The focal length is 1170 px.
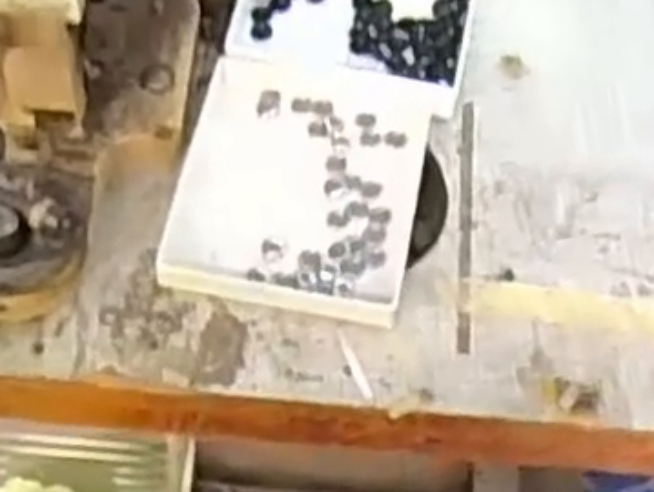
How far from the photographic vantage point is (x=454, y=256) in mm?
615

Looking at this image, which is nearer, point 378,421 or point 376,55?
point 378,421

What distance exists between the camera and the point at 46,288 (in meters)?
0.560

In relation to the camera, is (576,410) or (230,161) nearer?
(576,410)

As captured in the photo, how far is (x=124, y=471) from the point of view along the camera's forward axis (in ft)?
4.092

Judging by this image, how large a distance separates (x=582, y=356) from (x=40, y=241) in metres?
0.274

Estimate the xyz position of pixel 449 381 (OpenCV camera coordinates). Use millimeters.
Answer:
(60, 67, 576)

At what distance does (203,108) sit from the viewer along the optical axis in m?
0.643

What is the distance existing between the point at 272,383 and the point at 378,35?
0.225m

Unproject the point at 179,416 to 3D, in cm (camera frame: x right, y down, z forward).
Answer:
(-7.2, 8.3, 57.6)

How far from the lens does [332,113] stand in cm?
65.0

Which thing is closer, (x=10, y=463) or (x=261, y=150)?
(x=261, y=150)

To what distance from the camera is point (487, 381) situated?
22.68 inches

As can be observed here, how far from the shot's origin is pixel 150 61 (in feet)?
2.105

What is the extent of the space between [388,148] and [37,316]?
205mm

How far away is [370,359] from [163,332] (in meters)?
0.104

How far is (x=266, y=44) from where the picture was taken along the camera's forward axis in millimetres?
672

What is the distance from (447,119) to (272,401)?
19.0 centimetres

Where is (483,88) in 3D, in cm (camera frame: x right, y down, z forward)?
(9.0, -9.1, 66.9)

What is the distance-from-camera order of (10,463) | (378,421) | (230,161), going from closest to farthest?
(378,421)
(230,161)
(10,463)

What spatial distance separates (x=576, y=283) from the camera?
609mm

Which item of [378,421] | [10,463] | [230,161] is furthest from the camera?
[10,463]

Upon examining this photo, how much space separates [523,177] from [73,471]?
740mm
